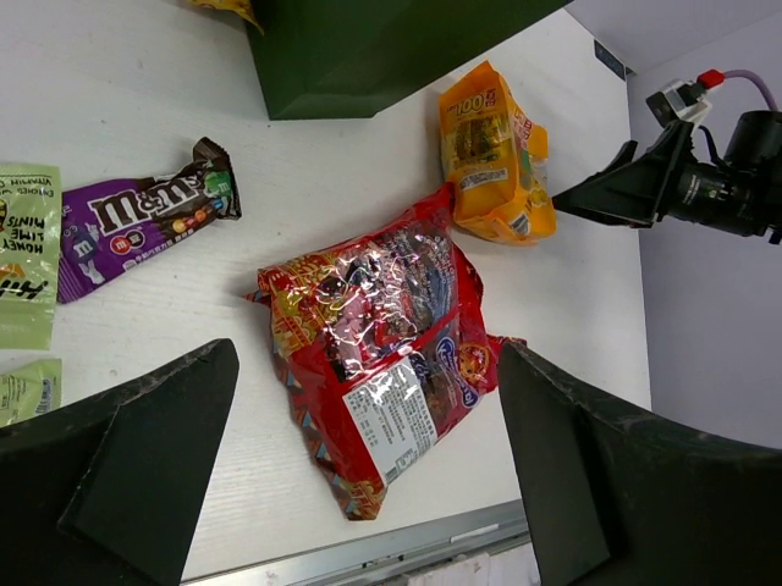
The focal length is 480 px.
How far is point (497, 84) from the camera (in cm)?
45.9
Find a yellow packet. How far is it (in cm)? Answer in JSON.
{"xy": [495, 149], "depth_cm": 45.1}
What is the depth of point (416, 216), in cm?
41.4
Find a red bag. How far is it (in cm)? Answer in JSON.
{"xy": [386, 354], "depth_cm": 36.3}
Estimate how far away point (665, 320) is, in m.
0.809
